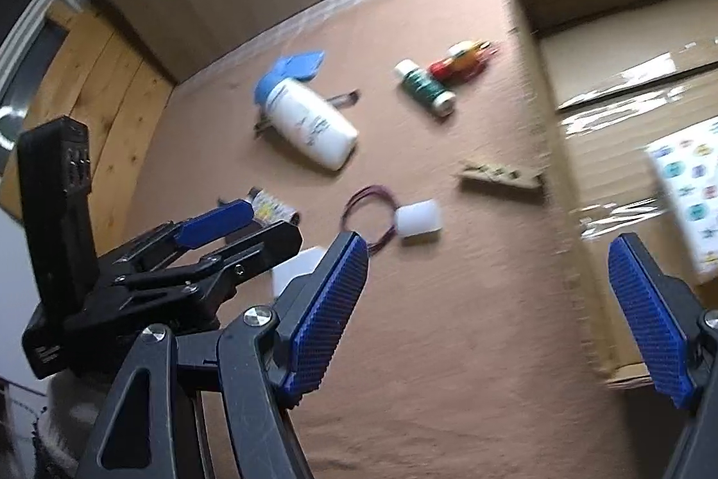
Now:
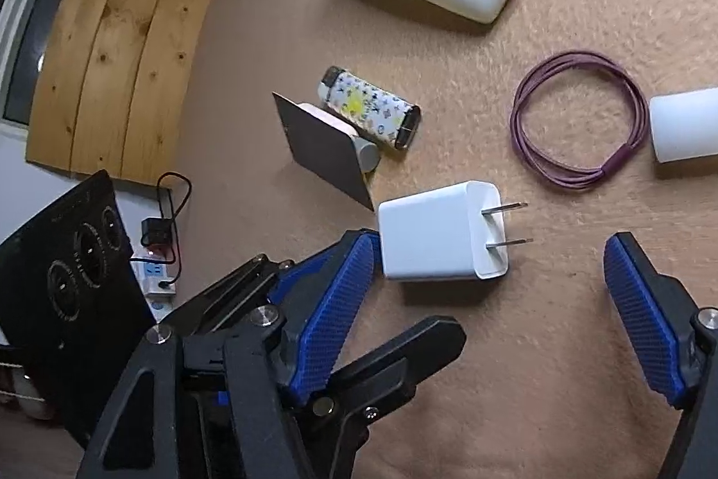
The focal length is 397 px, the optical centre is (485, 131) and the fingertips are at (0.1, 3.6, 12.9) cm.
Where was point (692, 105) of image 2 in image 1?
[416, 209]
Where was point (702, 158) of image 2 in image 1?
[420, 234]
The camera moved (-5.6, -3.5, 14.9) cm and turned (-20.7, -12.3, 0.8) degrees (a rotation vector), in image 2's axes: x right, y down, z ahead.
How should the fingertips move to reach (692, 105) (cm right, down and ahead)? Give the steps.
Same point in image 1: (416, 209)
Lens distortion: too large to triangulate
Depth by eye ≈ 11.2 cm
Right of the camera ≈ 6.5 cm
Down from the camera ≈ -0.8 cm
Offset = (right, down, depth) - fingertips = (6.5, -0.8, 11.2) - (0.1, 3.6, 12.9) = (6.4, -4.4, -1.7) cm
Is that point where the fingertips would close? no
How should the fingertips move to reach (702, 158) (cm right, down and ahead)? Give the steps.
Same point in image 1: (420, 234)
Lens distortion: too large to triangulate
Depth by eye ≈ 11.8 cm
Right of the camera ≈ 7.2 cm
Down from the camera ≈ 0.9 cm
Offset = (right, down, depth) - fingertips = (7.2, 0.9, 11.8) - (0.1, 3.6, 12.9) = (7.1, -2.7, -1.1) cm
Is that point where the fingertips would close? no
